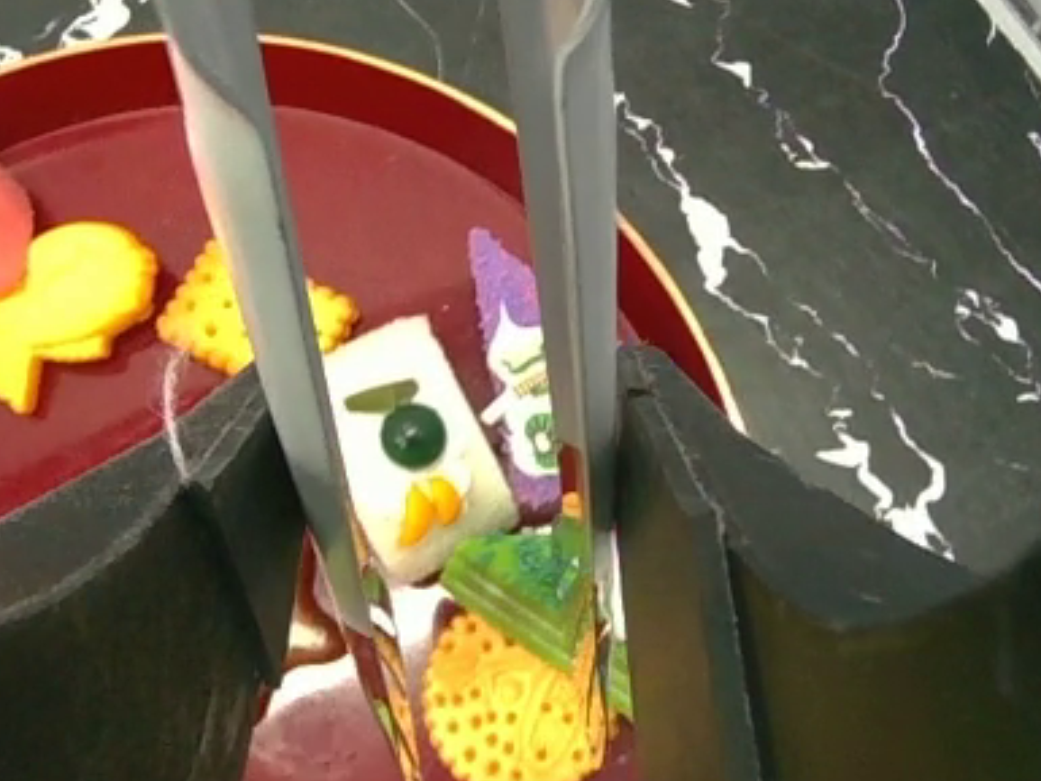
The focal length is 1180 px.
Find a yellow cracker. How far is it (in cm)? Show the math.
Location: (515, 728)
Edges: (425, 674), (589, 776)
Apparent size = sqrt((589 - 425)**2 + (776 - 674)**2) = 193 px
Real size ~ 4.5 cm
Depth = focal length * real size / apparent size = 1180 * 4.5 / 193 = 27.5 cm
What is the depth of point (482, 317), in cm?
29.2
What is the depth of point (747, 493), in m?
0.094
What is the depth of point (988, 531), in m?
0.303
